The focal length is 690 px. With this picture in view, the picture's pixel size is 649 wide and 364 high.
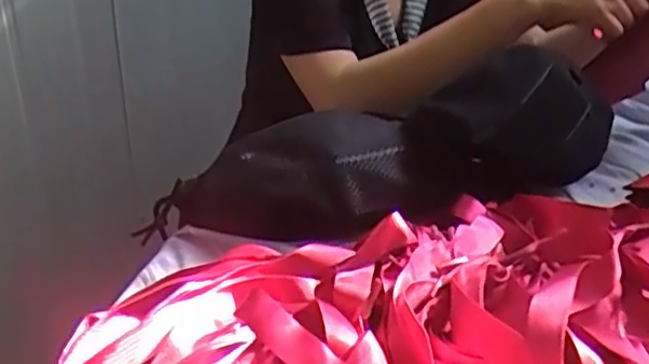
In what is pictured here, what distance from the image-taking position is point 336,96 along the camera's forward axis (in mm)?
815

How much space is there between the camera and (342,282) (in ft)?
1.29

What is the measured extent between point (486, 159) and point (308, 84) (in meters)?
0.32

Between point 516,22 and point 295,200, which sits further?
point 516,22

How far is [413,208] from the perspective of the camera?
576mm

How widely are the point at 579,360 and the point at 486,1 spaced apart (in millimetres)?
506

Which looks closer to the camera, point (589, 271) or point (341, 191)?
point (589, 271)

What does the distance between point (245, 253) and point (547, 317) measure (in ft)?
0.65

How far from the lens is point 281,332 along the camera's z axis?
0.36 metres

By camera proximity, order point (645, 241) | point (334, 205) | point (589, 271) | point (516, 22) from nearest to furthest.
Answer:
point (589, 271) < point (645, 241) < point (334, 205) < point (516, 22)

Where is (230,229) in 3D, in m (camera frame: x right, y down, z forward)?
(-0.078, 0.040, 0.567)

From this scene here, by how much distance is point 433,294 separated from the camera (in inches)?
15.38

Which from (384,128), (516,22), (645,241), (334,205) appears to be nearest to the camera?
(645,241)

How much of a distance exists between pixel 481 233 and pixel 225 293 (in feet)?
0.55

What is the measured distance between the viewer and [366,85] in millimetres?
804

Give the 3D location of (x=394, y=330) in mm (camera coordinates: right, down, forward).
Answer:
(38, 81, 374)

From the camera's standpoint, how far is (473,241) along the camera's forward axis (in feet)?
1.42

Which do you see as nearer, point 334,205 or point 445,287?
point 445,287

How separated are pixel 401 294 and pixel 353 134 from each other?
0.28 metres

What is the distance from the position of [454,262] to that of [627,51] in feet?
1.30

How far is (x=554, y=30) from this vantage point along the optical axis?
1038 mm

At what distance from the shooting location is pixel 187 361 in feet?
1.18

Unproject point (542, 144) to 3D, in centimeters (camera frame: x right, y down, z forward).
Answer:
(17.9, -3.0, 56.3)
